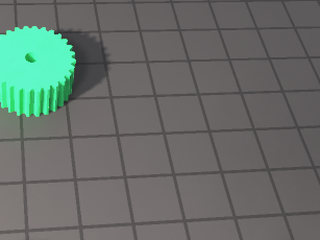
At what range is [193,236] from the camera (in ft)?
0.732

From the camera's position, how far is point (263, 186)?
24.3cm

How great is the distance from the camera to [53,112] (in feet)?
0.799

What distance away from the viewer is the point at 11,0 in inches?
10.97

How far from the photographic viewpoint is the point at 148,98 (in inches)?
10.18
